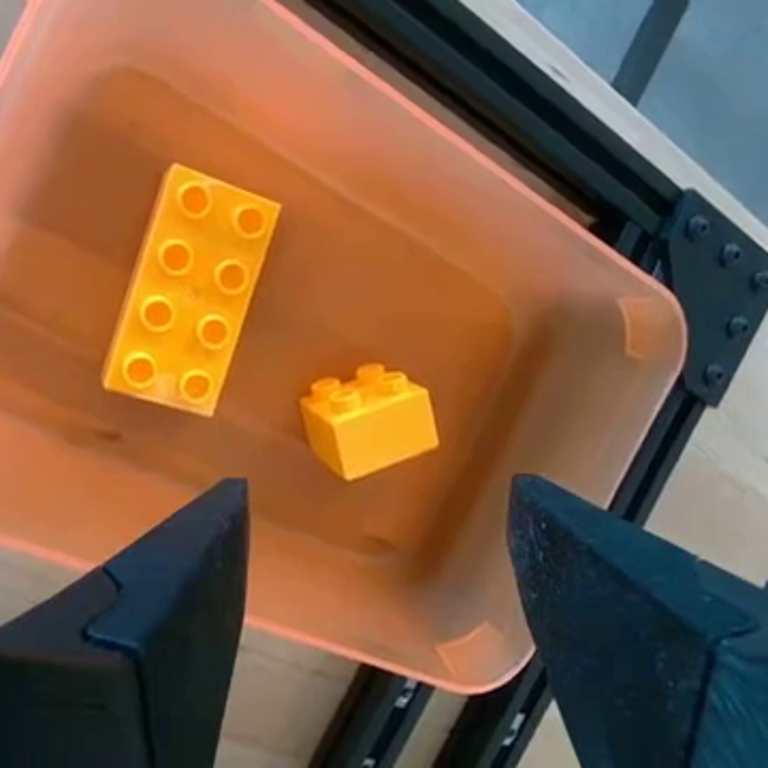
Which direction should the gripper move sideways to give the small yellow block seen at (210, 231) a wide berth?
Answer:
Right
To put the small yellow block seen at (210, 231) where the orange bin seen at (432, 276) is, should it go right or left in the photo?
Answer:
Right
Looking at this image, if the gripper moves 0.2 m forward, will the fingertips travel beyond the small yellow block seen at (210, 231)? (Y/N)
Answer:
Y
